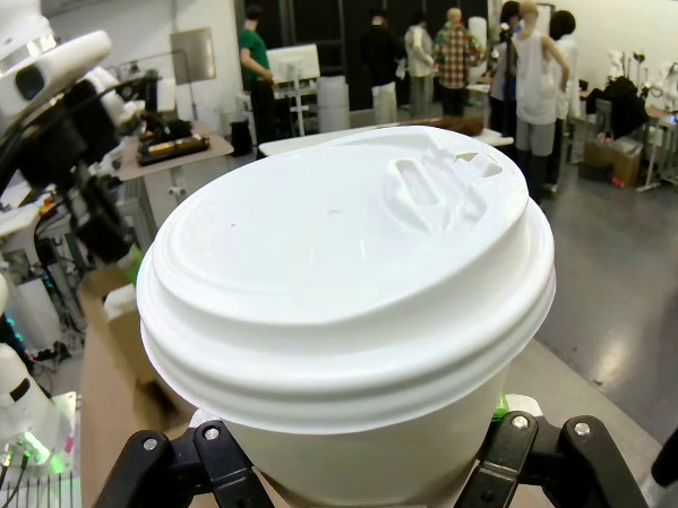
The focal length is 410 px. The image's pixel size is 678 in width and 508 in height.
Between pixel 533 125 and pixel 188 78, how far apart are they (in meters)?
4.757

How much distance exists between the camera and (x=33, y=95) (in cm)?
20.2

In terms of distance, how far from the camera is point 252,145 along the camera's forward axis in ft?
16.014

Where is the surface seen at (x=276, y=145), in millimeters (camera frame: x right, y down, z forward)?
(-306, -534, 1963)

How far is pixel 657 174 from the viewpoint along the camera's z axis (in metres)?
3.504

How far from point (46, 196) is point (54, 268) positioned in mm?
492

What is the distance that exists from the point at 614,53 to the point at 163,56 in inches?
227.77

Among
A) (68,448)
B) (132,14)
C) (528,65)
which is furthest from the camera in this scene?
(132,14)

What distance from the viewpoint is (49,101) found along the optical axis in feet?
0.743

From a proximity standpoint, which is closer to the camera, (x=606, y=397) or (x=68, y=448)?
(x=68, y=448)

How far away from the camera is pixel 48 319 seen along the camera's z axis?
2.027 m

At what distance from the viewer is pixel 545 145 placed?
9.270 ft

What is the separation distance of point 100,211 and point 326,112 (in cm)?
468.1

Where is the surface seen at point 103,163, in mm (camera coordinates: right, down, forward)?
(-1671, -647, 2551)

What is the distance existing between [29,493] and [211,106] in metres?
5.892

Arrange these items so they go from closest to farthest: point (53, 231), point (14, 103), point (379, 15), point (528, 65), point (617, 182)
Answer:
point (14, 103) → point (53, 231) → point (528, 65) → point (617, 182) → point (379, 15)

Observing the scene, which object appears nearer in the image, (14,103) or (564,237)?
(14,103)

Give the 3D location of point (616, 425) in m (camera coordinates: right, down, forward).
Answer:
(1.161, 0.717, 1.340)

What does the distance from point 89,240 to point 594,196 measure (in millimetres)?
4015

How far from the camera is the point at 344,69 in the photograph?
6.121 metres

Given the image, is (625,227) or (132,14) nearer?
(625,227)

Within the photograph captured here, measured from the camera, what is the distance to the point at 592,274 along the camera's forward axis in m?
2.276

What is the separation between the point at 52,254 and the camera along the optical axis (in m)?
1.798
